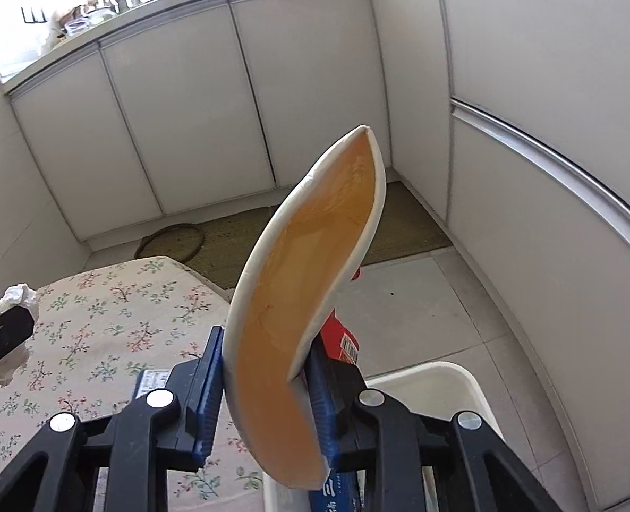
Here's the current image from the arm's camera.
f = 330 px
**Question:** Looking at this photo, what's the depth of pixel (198, 427)? Give it in cm. A rough figure will do.
**Answer:** It's 7 cm away.

**Question:** Which is farther away in this picture, pixel (265, 189) or pixel (160, 57)?
**Answer:** pixel (265, 189)

**Question:** How much distance separates the camera from pixel (460, 208)? Give it in cm. A rough figure will do.
**Answer:** That's 68 cm.

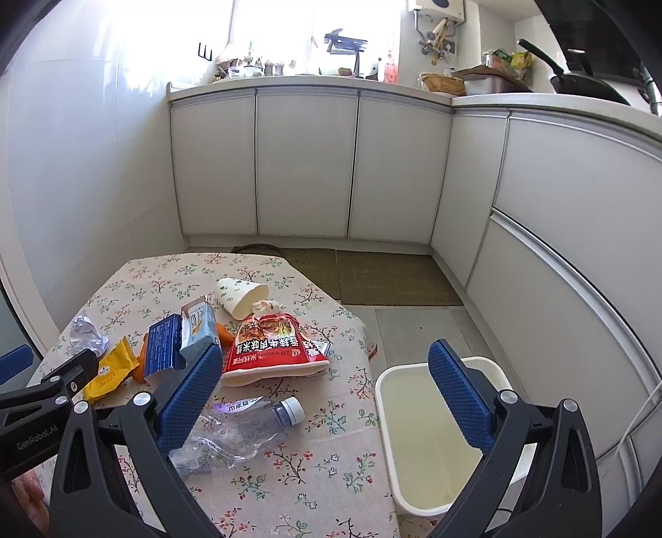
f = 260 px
**Question:** Looking at this photo, what's the depth of pixel (298, 61)? Give it in cm. A rough figure will do.
**Answer:** It's 113 cm away.

**Question:** Which is farther away in this picture, pixel (471, 249) or pixel (174, 265)?
**Answer:** pixel (471, 249)

**Question:** How much distance separates the camera from pixel (212, 398)? Give it in cm. A rough figure will do.
**Answer:** That's 28 cm.

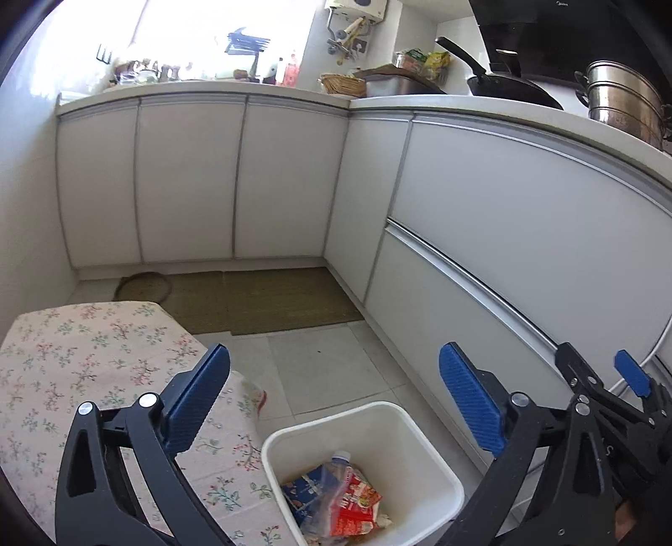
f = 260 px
**Question:** Looking at this photo, what's the depth of pixel (247, 273)? Give it in cm. A rough figure will do.
**Answer:** It's 108 cm away.

**Question:** Which is farther away in this picture, pixel (240, 450) or pixel (282, 103)?
**Answer:** pixel (282, 103)

**Question:** How much distance separates the camera from pixel (215, 364)? Give it in cm. A rough figure will do.
**Answer:** That's 9 cm.

